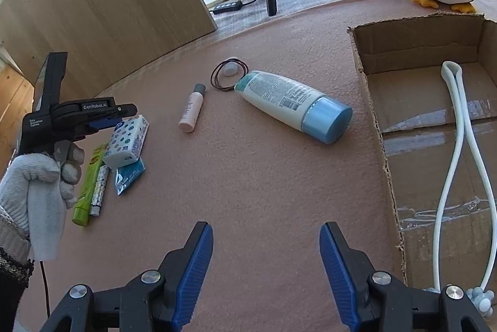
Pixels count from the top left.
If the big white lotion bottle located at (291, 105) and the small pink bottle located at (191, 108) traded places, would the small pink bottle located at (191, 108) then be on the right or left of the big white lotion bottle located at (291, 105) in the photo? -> Right.
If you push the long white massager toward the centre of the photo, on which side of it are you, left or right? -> Right.
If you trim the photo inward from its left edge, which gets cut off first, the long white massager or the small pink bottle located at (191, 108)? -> The small pink bottle.
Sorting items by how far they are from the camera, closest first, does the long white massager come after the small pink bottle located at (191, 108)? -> No.
